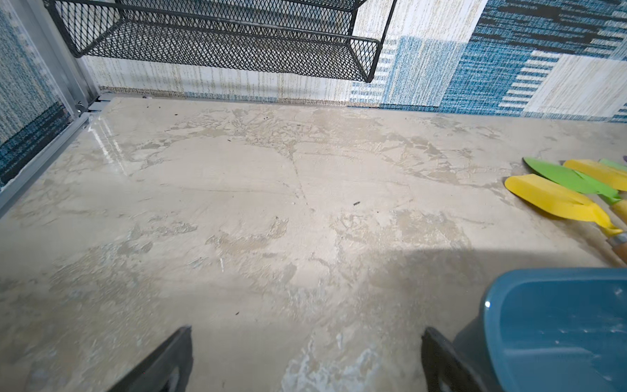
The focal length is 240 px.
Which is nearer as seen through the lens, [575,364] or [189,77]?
[575,364]

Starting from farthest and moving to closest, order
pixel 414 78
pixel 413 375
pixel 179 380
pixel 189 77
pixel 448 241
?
pixel 414 78 → pixel 189 77 → pixel 448 241 → pixel 413 375 → pixel 179 380

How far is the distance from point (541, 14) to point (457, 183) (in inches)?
13.75

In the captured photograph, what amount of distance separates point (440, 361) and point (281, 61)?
38.4 centimetres

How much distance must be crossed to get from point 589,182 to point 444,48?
280mm

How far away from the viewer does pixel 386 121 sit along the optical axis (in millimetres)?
353

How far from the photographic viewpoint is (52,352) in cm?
14.7

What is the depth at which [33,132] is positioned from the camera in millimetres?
284

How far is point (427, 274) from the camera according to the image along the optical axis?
0.207 meters

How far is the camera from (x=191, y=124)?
0.296 metres

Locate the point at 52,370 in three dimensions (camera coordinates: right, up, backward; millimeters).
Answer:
(-155, -97, -142)

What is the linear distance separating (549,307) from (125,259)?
301 mm

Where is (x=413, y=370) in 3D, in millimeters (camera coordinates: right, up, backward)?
(67, -108, -162)

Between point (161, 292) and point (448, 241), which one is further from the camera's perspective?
point (448, 241)

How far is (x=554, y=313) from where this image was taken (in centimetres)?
16.1

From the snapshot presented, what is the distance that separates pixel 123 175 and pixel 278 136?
169mm

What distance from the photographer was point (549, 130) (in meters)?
0.386

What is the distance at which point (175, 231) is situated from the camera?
0.670 feet

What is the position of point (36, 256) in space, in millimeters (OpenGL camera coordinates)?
(-212, -44, -179)

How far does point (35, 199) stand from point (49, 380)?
155mm

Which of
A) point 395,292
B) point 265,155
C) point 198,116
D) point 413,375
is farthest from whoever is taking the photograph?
point 198,116

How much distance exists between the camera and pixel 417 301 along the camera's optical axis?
7.55 inches

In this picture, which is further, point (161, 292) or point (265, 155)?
point (265, 155)
